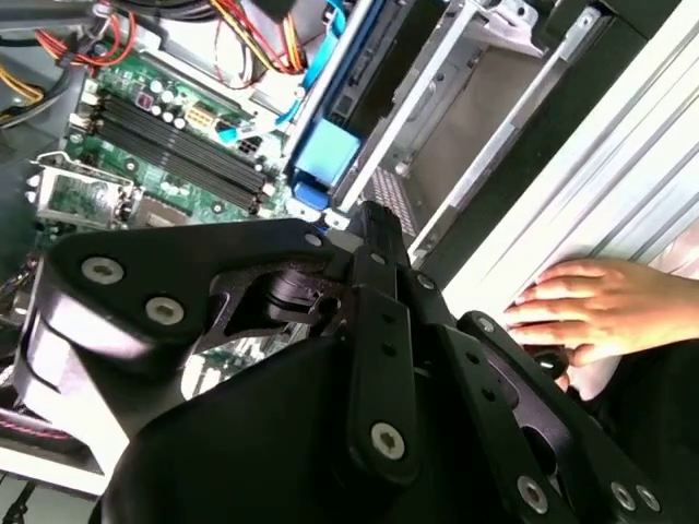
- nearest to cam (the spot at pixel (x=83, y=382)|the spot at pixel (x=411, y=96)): The spot at pixel (x=83, y=382).
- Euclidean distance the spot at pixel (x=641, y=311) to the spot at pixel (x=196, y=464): 44 cm.
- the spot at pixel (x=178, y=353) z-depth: 7 cm.
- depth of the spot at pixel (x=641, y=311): 39 cm.
